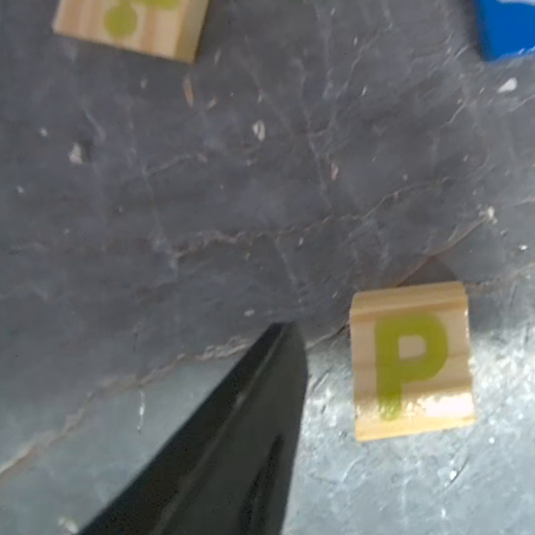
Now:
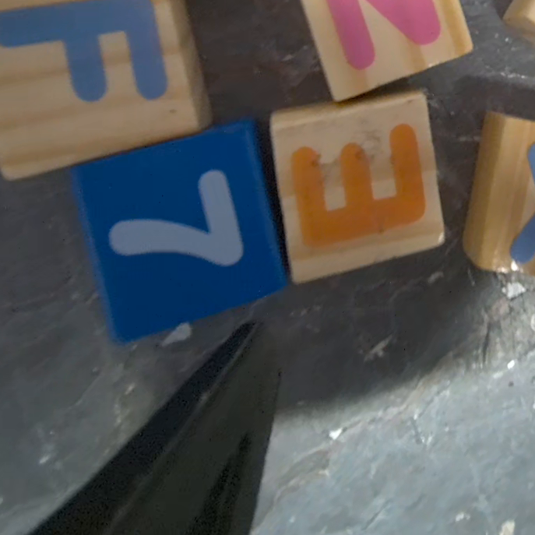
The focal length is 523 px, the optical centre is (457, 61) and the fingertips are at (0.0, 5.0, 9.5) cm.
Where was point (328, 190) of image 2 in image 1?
out of view
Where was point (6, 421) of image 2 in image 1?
[410, 125]
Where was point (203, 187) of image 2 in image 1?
out of view
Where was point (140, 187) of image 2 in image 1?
out of view
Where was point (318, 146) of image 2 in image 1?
out of view
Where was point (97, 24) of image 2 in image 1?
out of view
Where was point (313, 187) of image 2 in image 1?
out of view
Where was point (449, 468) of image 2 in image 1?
out of view
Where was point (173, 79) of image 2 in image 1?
out of view
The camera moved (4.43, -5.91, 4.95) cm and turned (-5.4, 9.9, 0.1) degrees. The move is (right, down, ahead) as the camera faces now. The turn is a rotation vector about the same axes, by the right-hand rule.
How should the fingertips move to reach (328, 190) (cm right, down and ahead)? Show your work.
In image 1: out of view, so can't triangulate
Estimated depth ≈ 9.9 cm
Right of the camera = (x − centre x) × depth ÷ focal length = (328 − 457) × 9.9 ÷ 523 = -2.4 cm
Down from the camera = (y − centre y) × depth ÷ focal length = (190 − 61) × 9.9 ÷ 523 = 2.4 cm
Offset = (right, down, depth) − fingertips = (-2.4, 2.4, 9.9) − (0.0, 5.0, 9.5) = (-2.4, -2.6, 0.4) cm
Between the fingers? no
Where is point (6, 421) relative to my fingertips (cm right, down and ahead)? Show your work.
In image 1: (410, 125)
Lens distortion: small
Without the rotation = (410, 125) rotated by (5.4, -9.9, -0.1) degrees = (317, 77)
Shift in y = 77 − 421 = -344 px
Pixels from centre = 77 − 61 = 16 px
Depth = (focal length × move down − pixels from centre × move ahead) ÷ shift = (523 × (-5.91) − 16 × 4.95) ÷ (-344) = (-3090.93 − 79.2) ÷ (-344) = -3170.13 ÷ (-344) = 9.2 cm
Right of the camera ≈ -8.0 cm
Down from the camera ≈ 6.0 cm
Offset = (right, down, depth) − fingertips = (-8.0, 6.0, 9.2) − (0.0, 5.0, 9.5) = (-8.0, 1.0, -0.3) cm
Between the fingers? no
